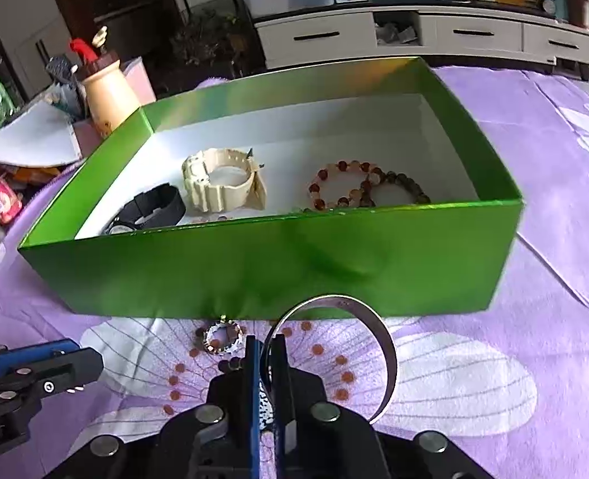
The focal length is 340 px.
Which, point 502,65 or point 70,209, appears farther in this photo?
point 502,65

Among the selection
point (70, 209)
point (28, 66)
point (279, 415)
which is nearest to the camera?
point (279, 415)

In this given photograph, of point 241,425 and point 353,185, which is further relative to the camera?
point 353,185

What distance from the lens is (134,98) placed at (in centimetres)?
39.2

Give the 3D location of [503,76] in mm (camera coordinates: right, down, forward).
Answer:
(303, -234, 386)

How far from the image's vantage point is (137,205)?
0.897 ft

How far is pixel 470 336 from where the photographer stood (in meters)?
0.153

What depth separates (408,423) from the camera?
0.131 meters

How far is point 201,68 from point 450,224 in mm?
1845

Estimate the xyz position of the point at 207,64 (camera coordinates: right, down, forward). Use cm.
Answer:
(-45.1, -95.8, 165.7)

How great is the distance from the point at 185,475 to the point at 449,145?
234 mm

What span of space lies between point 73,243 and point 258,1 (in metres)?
1.781

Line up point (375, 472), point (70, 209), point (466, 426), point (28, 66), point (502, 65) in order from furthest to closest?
point (28, 66)
point (502, 65)
point (70, 209)
point (466, 426)
point (375, 472)

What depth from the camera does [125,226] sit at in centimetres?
23.1

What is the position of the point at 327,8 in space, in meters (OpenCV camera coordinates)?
(0.190, -1.156, 1.440)

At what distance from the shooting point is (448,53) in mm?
1482

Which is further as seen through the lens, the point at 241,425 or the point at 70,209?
the point at 70,209

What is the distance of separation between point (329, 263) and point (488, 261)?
7.1 centimetres

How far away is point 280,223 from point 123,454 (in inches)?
3.75

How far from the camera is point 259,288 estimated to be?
163 mm

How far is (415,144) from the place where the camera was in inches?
11.05

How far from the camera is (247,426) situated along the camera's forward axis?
0.075m

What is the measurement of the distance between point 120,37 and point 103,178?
3.180 m
